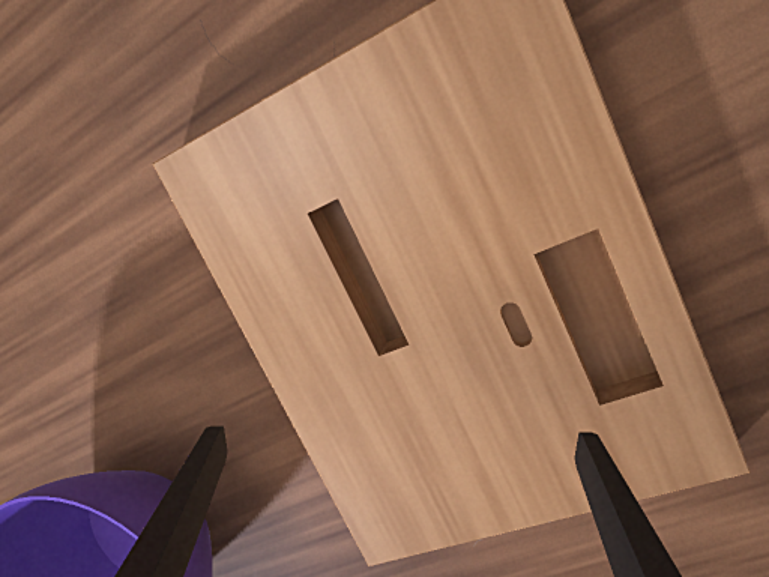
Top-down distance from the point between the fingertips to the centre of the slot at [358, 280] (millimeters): 30 mm
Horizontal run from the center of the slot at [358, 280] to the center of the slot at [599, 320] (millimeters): 71 mm
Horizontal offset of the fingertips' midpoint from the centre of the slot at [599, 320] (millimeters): 44 mm
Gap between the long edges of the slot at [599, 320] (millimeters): 19 mm
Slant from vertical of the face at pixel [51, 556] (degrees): 27°
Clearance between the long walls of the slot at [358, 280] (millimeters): 11 mm
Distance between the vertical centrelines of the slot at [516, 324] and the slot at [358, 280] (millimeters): 49 mm
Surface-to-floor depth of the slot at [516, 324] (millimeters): 4 mm
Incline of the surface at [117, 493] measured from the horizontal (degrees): 73°
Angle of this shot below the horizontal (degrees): 69°
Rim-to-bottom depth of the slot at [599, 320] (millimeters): 10 mm
